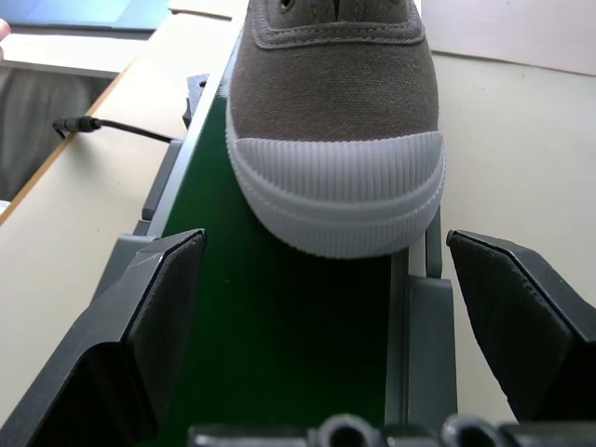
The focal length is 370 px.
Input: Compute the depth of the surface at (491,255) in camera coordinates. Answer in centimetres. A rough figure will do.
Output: 8 cm
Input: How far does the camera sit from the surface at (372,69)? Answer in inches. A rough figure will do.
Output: 4 in
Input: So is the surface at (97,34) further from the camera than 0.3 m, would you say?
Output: yes
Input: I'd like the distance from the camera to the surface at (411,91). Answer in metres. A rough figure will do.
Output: 0.10 m
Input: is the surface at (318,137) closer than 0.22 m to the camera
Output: yes
